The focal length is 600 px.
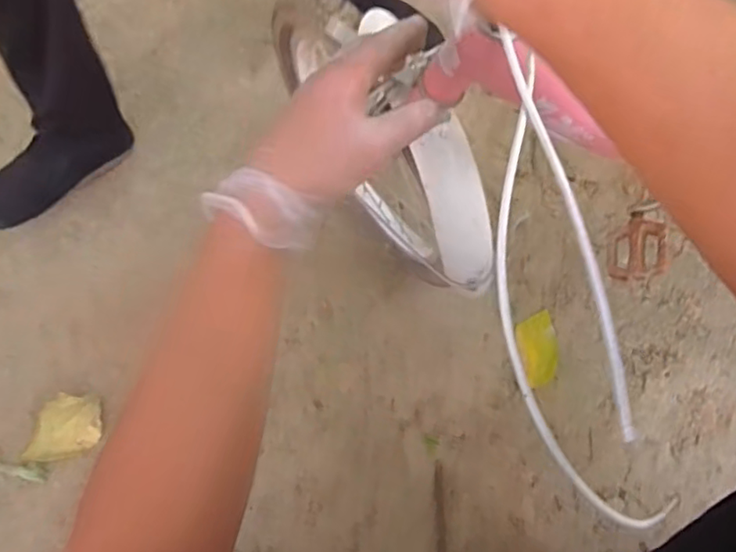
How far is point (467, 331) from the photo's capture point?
2.789 ft

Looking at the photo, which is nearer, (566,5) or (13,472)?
(566,5)

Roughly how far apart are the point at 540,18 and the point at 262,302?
0.727 ft

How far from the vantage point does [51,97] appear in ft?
3.006

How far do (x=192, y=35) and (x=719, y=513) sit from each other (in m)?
1.110

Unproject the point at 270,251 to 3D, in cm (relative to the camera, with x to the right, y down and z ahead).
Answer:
(-5.3, -1.2, 35.5)

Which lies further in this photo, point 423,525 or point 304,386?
point 304,386

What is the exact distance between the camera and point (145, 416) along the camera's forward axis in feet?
1.152

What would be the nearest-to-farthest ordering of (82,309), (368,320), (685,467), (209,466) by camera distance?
(209,466), (685,467), (368,320), (82,309)

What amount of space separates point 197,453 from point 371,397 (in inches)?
19.61

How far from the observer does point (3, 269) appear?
1007 millimetres

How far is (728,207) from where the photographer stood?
7.62 inches

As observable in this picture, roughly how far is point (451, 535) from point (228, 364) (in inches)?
20.00

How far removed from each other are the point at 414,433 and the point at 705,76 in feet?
2.207

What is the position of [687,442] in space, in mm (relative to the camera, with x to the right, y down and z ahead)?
(424, 221, 734)

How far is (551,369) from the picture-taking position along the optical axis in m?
0.802

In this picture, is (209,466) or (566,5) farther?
(209,466)

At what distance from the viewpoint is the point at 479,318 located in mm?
853

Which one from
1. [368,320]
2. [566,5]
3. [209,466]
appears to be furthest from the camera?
[368,320]

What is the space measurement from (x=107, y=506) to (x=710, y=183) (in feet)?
1.104

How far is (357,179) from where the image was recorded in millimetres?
370

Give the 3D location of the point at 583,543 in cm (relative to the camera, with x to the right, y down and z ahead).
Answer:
(27.4, 33.9, 70.7)

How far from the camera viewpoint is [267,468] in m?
0.818
